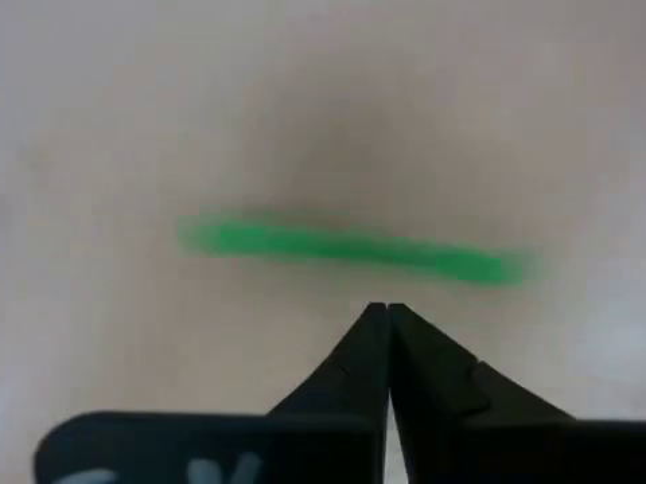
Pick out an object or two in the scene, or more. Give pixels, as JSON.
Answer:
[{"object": "green rubber band", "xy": [349, 252]}]

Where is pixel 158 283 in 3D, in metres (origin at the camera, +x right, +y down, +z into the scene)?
(-0.043, 0.011, 0.114)

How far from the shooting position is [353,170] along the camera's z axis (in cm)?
10.9

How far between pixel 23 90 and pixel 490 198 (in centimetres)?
11.6

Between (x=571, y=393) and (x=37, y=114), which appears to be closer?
(x=37, y=114)

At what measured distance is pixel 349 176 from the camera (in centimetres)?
10.9

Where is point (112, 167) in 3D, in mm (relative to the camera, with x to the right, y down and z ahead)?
(-51, -18, 107)

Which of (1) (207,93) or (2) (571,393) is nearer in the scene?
(1) (207,93)

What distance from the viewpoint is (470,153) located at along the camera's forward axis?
10.9 centimetres

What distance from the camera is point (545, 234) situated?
0.114 meters

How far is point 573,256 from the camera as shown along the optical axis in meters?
0.116

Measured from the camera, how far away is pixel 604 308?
11.9 centimetres

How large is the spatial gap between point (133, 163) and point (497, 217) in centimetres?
9.3

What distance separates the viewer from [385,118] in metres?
0.106

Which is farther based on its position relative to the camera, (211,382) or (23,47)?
(211,382)

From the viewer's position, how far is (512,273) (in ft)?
0.381

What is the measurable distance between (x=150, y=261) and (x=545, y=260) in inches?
4.11

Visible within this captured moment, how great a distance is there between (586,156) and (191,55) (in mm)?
100
